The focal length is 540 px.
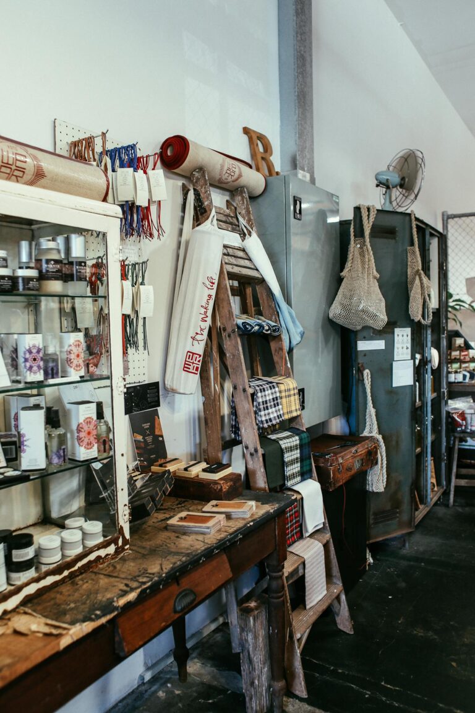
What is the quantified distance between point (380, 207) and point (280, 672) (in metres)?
3.65

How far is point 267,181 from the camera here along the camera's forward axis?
9.06 ft

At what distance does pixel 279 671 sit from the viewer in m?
2.02

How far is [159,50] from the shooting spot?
224 centimetres

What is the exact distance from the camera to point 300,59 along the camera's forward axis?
3.07 m

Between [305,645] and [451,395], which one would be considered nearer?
[305,645]

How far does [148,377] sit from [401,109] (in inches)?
157

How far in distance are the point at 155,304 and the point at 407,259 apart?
1.91m

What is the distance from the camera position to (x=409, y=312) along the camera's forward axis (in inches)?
137

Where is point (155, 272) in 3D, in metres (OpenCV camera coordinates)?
(-0.34, -0.35, 2.24)

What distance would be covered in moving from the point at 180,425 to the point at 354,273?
1.38 m

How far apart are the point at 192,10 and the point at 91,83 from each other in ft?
2.70

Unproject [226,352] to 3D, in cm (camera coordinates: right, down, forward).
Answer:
(-5, -2, 231)

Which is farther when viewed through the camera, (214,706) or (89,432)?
(214,706)

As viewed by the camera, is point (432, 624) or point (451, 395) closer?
point (432, 624)

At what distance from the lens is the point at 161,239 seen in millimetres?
2260

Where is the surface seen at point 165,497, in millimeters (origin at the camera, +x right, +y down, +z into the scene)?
(-275, 537, 2078)

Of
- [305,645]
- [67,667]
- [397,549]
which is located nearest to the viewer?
[67,667]

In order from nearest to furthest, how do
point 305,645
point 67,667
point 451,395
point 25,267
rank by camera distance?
point 67,667 → point 25,267 → point 305,645 → point 451,395

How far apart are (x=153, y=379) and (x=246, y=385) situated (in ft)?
1.26

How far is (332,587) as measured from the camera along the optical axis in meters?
2.57

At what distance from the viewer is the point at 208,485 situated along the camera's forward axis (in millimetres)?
1999

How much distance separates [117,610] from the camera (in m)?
1.25
